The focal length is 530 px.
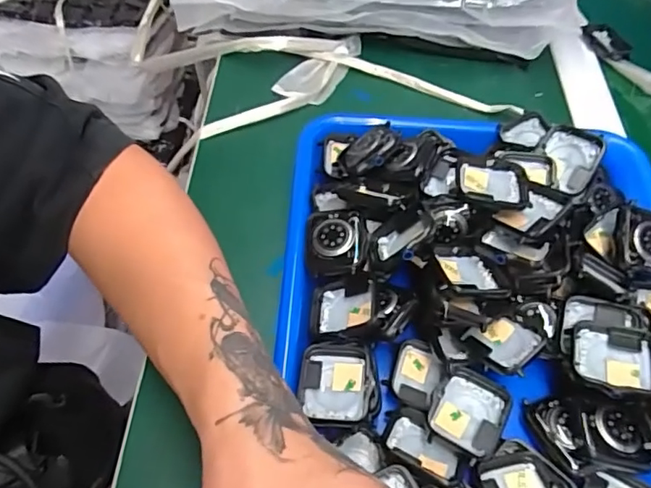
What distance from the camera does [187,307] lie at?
0.795 ft

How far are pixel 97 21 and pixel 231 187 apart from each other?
0.665m

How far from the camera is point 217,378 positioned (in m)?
0.211

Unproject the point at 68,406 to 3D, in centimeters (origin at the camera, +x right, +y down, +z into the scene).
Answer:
(-20.5, 13.0, 42.6)

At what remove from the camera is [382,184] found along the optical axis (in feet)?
1.128

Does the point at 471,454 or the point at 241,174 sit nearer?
the point at 471,454

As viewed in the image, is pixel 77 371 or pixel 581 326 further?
pixel 77 371

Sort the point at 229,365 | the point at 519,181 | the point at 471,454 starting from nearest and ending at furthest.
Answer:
the point at 229,365 < the point at 471,454 < the point at 519,181

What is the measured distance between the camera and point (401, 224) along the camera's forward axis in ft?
1.053

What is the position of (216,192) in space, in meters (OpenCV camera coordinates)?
(-0.088, -0.041, 0.431)

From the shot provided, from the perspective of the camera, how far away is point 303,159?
365 millimetres

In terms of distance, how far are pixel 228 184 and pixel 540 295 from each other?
25.2 cm

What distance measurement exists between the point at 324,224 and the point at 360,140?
0.081m

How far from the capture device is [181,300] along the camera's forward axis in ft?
0.805

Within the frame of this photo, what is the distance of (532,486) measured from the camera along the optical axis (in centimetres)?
26.5

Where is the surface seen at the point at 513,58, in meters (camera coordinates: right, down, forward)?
(0.164, -0.162, 0.458)

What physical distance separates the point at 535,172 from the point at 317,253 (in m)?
0.149

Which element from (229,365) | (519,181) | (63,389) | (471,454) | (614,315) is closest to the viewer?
(229,365)

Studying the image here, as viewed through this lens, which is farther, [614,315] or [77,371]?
[77,371]

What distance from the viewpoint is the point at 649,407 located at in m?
0.273

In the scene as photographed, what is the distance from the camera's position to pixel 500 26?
44.0 centimetres

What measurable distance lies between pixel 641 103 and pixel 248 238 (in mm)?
370

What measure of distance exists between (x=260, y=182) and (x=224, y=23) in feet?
0.482
